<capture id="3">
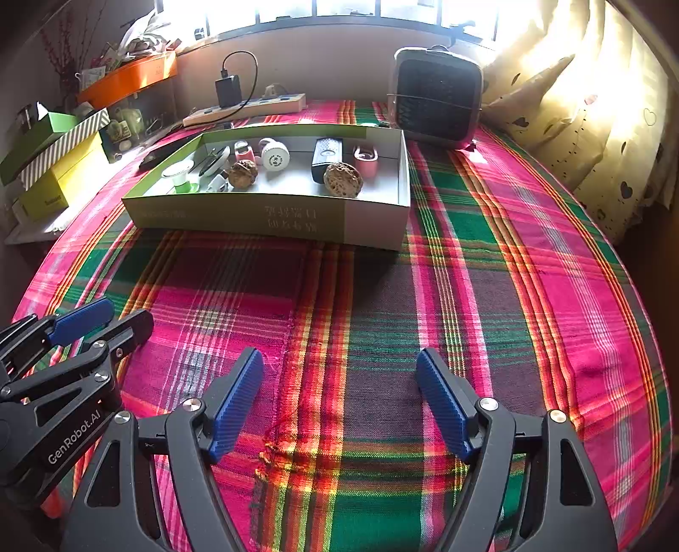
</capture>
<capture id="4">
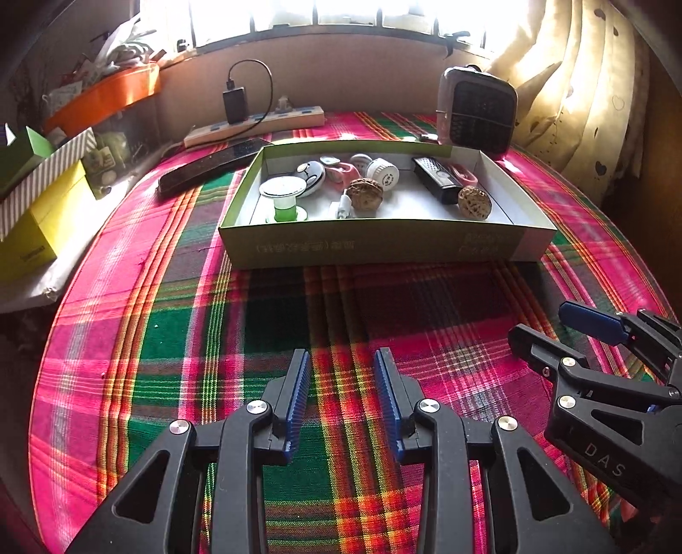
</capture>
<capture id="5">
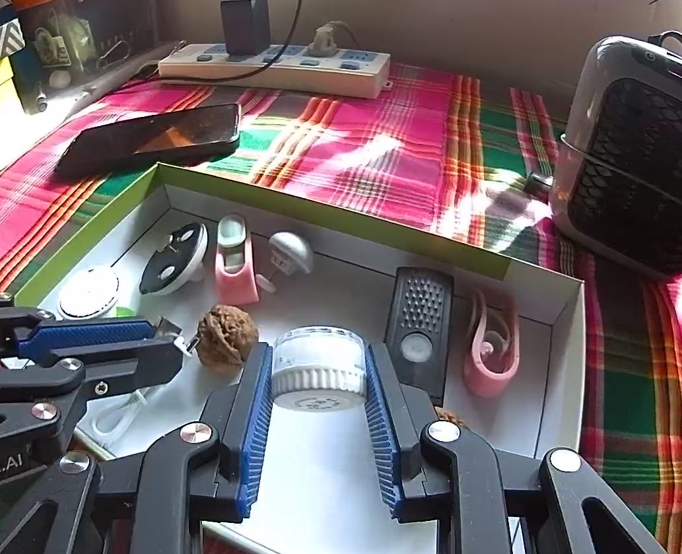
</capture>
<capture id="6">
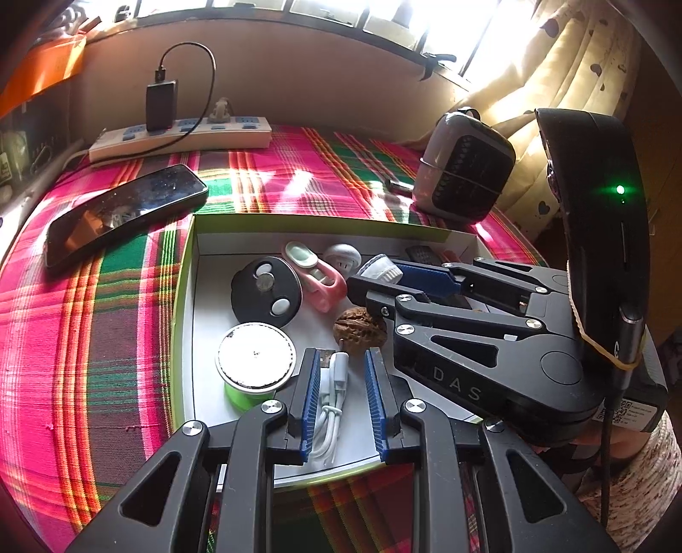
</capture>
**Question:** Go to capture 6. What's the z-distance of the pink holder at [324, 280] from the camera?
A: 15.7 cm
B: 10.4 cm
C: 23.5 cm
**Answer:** A: 15.7 cm

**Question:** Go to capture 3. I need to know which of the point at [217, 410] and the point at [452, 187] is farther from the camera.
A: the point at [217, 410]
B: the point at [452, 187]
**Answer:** B: the point at [452, 187]

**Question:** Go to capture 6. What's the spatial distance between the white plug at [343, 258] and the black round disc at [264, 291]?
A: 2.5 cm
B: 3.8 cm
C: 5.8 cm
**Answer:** C: 5.8 cm

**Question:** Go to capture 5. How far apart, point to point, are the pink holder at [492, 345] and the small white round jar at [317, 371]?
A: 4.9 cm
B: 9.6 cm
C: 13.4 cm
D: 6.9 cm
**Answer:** B: 9.6 cm

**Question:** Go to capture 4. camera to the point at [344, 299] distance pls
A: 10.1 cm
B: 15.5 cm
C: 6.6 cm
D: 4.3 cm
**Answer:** B: 15.5 cm

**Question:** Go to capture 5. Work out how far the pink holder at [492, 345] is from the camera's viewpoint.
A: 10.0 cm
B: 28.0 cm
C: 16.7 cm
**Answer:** C: 16.7 cm

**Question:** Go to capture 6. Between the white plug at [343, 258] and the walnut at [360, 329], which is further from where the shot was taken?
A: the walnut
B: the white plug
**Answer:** B: the white plug

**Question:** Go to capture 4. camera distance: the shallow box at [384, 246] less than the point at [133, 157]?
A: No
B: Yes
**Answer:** B: Yes

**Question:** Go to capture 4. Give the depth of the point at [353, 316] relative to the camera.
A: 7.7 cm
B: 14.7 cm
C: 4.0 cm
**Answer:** B: 14.7 cm

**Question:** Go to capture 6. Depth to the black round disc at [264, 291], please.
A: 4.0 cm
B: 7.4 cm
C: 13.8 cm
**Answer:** C: 13.8 cm

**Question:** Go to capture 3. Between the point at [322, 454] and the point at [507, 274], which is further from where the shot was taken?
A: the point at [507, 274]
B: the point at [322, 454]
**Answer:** A: the point at [507, 274]

